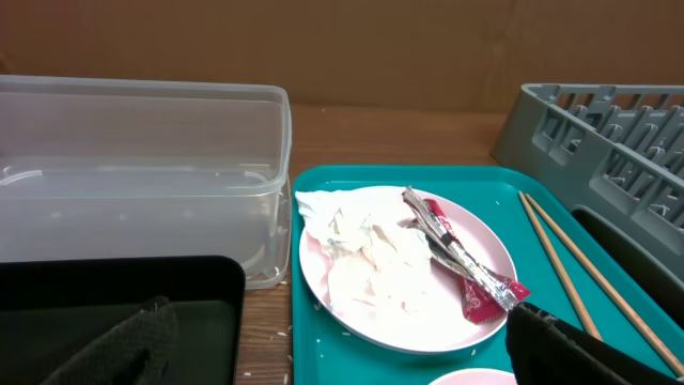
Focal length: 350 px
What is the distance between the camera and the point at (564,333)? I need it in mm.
74

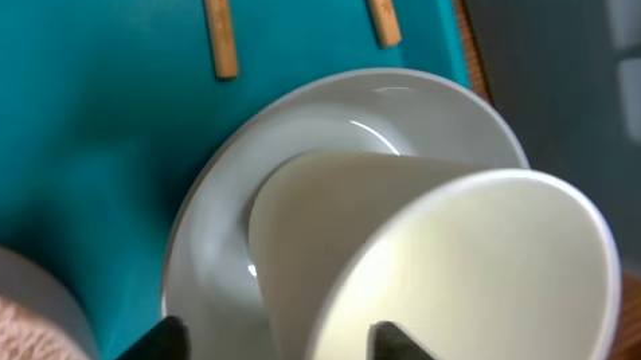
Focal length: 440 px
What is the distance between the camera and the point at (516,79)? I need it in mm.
175

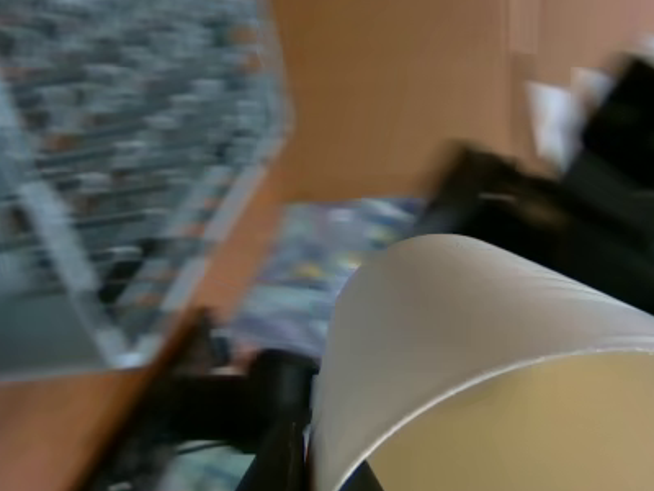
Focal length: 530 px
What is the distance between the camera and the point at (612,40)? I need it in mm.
798

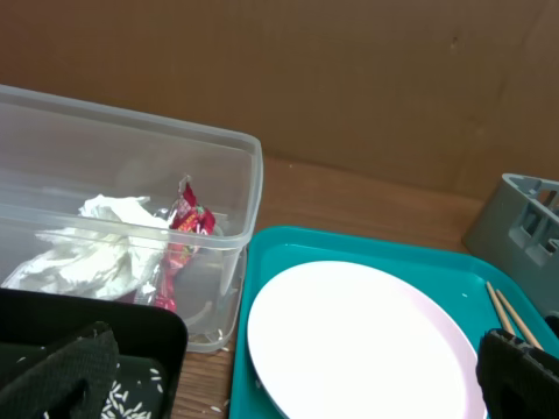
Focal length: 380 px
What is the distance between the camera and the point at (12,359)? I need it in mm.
247

